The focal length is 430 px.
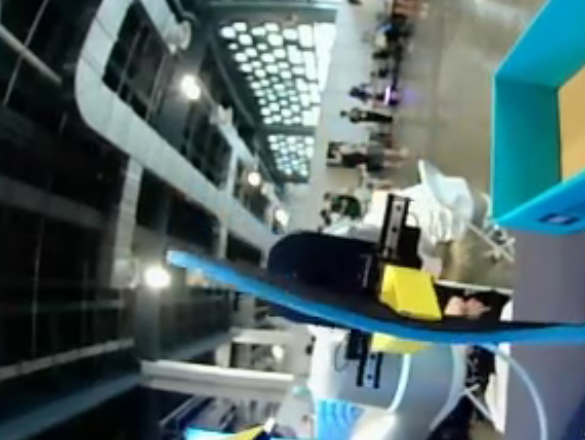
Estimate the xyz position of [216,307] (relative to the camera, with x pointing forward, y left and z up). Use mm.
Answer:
(8130, 1502, -1597)

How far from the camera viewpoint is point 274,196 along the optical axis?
8.36 meters

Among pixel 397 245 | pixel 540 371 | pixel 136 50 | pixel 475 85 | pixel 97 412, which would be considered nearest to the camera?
pixel 397 245

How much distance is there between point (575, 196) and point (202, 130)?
327.84 inches

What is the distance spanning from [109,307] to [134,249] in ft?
3.29

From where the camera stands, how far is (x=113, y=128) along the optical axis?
5983 mm

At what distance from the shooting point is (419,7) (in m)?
6.31

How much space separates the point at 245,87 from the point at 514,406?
27.058ft

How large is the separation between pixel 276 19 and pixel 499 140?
7712 mm

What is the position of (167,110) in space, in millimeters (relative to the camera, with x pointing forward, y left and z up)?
(7253, 2280, 1916)

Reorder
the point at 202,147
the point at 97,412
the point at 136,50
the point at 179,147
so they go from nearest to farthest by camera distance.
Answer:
the point at 97,412
the point at 136,50
the point at 179,147
the point at 202,147

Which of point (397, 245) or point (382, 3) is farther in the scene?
point (382, 3)

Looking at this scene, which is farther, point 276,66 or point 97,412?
point 276,66

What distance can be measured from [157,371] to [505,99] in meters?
7.25

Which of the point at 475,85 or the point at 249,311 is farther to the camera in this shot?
the point at 249,311

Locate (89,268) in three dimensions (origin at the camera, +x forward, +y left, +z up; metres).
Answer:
(5.919, 3.077, -0.579)

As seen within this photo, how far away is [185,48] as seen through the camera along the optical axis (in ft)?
24.46

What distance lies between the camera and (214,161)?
28.038ft

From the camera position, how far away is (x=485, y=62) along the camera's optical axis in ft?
11.75

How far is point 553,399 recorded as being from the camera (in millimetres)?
602

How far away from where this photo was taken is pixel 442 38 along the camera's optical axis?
5386mm

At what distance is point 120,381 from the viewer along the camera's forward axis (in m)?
6.28

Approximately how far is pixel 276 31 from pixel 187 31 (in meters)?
1.63
